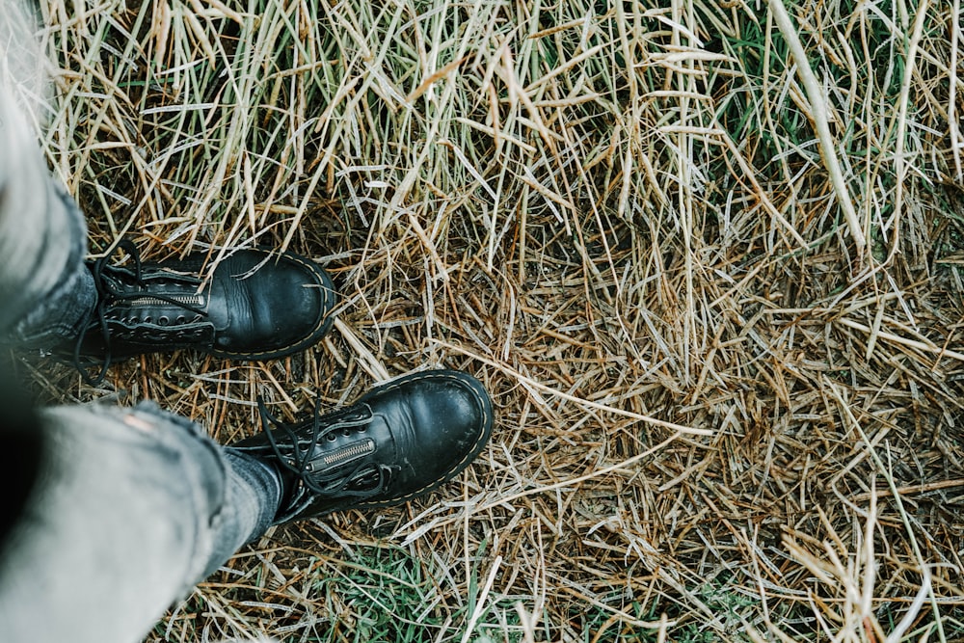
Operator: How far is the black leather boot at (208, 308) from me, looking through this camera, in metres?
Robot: About 0.849 metres.
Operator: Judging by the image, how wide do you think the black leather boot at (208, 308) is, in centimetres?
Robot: Around 8.9 centimetres across.
